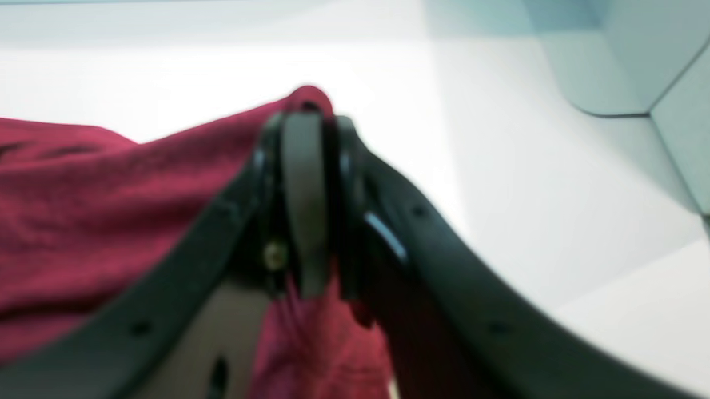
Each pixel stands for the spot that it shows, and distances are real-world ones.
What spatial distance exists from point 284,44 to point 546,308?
318 millimetres

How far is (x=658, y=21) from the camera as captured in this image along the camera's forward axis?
36.0cm

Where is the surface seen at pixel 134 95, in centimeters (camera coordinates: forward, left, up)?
(37.8, 19.9, 9.4)

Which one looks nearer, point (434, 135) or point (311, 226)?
point (311, 226)

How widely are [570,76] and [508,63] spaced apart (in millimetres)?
54

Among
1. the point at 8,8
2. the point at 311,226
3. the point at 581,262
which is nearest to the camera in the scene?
the point at 311,226

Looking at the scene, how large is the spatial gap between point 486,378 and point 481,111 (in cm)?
35.6

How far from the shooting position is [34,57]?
1.293ft

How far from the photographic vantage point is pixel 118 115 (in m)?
0.365

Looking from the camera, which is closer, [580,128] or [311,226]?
[311,226]

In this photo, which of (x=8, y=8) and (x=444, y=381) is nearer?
(x=444, y=381)

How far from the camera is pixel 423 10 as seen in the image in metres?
0.451

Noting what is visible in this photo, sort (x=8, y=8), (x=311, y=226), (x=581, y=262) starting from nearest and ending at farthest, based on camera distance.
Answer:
(x=311, y=226)
(x=581, y=262)
(x=8, y=8)

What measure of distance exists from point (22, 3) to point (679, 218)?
642 mm

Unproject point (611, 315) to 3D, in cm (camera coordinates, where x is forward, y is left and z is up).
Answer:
(30.2, -16.6, -7.5)

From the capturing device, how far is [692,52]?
32.9 cm

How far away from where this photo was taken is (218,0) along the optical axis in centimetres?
45.0

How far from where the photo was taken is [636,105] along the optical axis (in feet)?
1.276

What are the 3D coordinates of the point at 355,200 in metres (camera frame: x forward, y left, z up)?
(0.091, 0.000, 0.000)

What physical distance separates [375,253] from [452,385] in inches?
1.19

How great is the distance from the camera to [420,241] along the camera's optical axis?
3.01 inches

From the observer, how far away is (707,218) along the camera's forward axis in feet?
1.113

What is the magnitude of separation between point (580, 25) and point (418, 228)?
1.492ft
